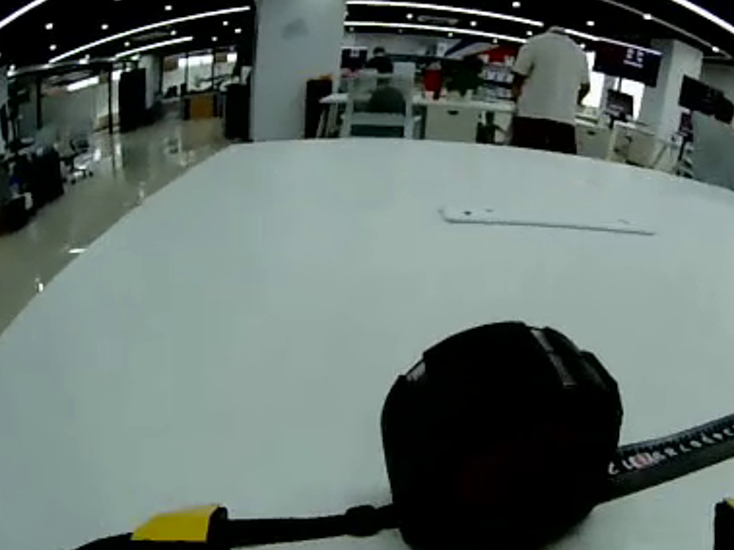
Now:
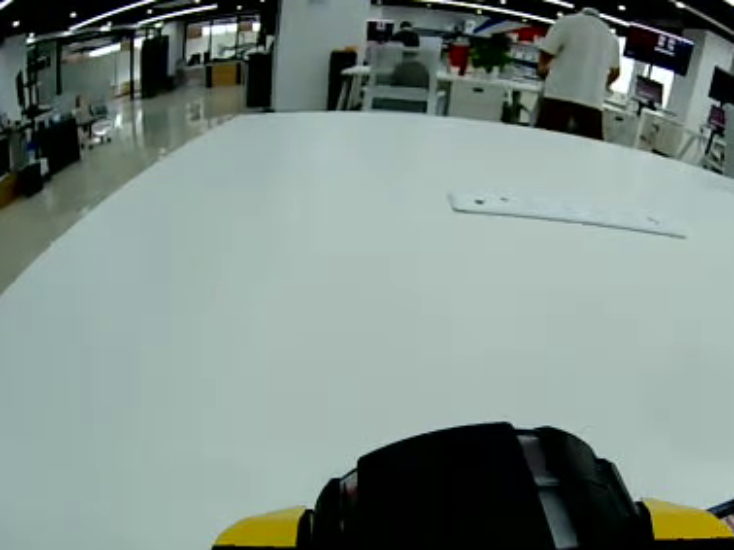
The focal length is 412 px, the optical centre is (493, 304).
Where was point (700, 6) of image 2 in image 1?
[667, 17]
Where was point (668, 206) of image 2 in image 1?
[641, 210]
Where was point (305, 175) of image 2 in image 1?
[309, 197]
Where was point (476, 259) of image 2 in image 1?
[474, 261]
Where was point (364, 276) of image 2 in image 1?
[379, 278]
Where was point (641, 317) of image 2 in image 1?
[620, 301]
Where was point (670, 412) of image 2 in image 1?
[651, 372]
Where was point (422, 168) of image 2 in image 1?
[415, 187]
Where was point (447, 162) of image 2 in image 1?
[437, 181]
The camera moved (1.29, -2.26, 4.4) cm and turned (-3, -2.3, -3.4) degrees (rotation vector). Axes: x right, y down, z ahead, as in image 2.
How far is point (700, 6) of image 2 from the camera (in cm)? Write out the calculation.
Match in image 1: (667, 17)
Lens distortion: too large to triangulate
Depth by eye: about 379.2 cm
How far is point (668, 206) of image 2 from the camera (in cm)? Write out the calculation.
Match in image 1: (641, 210)
Lens distortion: too large to triangulate
Depth by eye: about 50.1 cm
